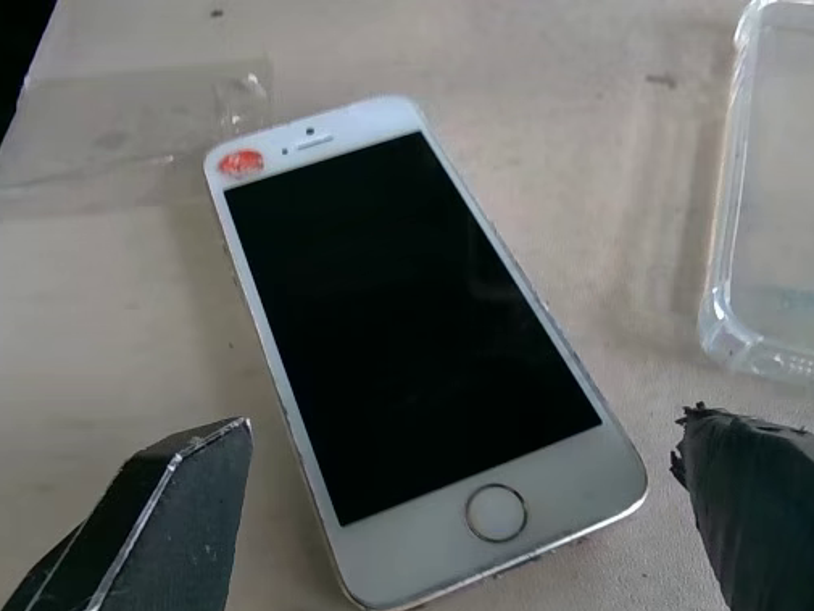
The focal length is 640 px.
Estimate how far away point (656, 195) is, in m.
0.143
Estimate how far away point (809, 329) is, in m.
0.123
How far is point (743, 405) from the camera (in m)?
0.116
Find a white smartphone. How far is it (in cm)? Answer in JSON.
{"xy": [460, 444], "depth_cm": 11.1}
